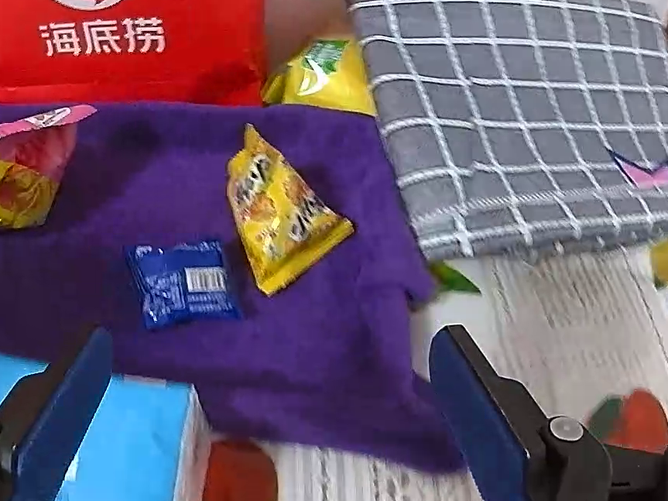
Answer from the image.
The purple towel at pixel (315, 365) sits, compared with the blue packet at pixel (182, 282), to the right in the photo.
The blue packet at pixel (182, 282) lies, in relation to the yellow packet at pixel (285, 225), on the left side of it in the image.
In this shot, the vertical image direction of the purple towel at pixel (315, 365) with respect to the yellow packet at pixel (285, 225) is down.
